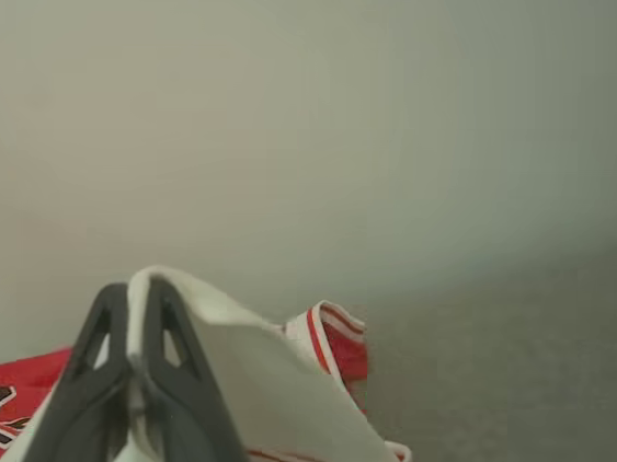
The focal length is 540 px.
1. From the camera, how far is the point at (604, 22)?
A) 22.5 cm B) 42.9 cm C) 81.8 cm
B
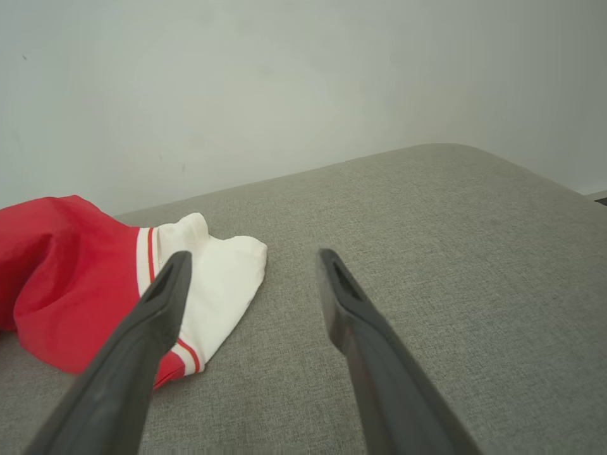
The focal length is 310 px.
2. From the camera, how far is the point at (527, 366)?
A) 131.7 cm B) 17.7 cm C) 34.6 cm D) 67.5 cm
B
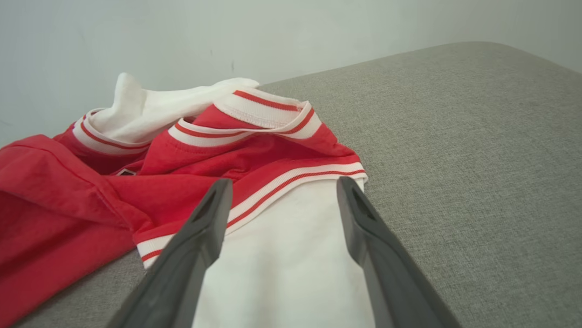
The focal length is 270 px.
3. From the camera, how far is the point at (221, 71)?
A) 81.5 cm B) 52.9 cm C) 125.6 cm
B
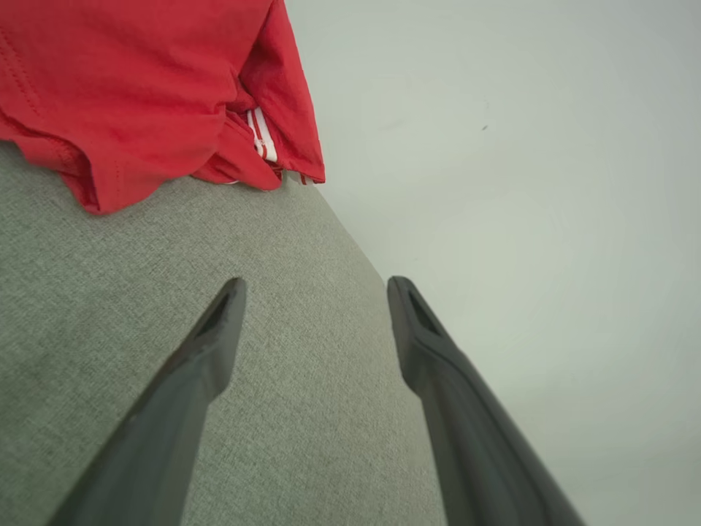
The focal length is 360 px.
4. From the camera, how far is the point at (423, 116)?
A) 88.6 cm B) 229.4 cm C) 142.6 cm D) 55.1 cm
D
